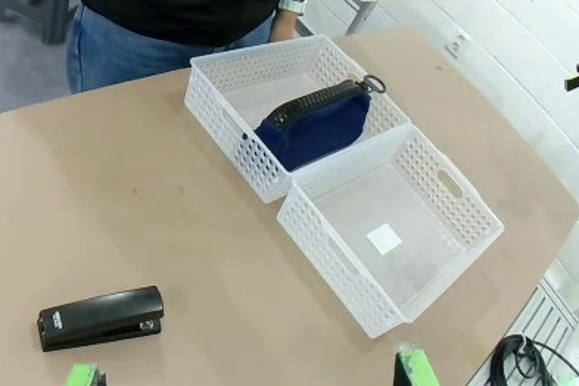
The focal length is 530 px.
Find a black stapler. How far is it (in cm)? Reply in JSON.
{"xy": [124, 314], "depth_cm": 47.0}
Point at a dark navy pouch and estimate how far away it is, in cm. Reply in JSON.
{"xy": [324, 121], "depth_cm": 71.4}
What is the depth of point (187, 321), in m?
0.54
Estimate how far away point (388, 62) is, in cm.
101.5
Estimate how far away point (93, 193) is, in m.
0.59
